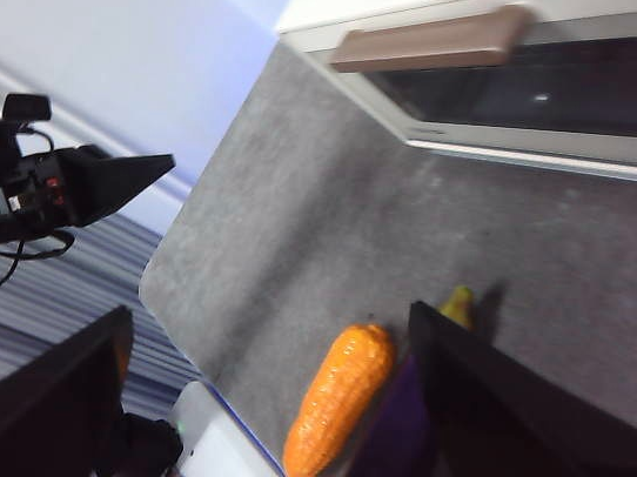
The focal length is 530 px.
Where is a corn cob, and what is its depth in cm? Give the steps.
Pixel: (344, 394)
Opposite edges: (310, 385), (361, 419)
Size in pixels = sqrt((361 - 310)^2 + (419 - 385)^2) = 61 px
True size ≈ 4.5 cm
Distance from the camera = focal length * true size / size in pixels = 530 * 4.5 / 61 = 39.1 cm
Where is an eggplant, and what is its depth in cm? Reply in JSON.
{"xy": [408, 418], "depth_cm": 34.9}
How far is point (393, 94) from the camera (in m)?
0.42
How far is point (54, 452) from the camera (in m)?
0.09
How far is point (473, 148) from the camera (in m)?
0.43
